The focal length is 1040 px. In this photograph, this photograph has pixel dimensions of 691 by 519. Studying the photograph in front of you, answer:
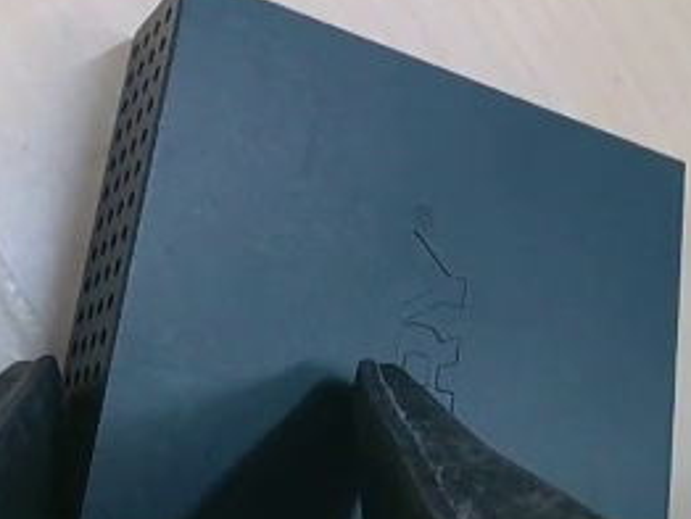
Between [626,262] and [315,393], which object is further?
[626,262]

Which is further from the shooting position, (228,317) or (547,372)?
(547,372)

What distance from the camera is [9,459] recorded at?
0.11 m

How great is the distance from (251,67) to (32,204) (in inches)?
1.60

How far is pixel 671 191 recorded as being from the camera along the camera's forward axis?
183mm

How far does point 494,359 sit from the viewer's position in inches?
6.23

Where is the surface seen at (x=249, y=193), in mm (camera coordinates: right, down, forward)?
(-14, -9, 144)

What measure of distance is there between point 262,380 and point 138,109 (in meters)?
0.04

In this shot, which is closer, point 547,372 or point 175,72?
point 175,72

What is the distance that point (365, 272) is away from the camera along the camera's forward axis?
15.1 centimetres

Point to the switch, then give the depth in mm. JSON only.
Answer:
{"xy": [454, 230], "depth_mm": 160}

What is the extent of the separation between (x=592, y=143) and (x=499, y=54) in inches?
1.60

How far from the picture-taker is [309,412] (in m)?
0.14

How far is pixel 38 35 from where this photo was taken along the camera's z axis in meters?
0.16

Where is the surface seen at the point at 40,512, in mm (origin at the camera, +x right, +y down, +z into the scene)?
(-39, 32, 127)

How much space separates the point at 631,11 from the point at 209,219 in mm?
129

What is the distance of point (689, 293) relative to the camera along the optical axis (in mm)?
222

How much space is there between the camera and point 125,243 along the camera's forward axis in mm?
138
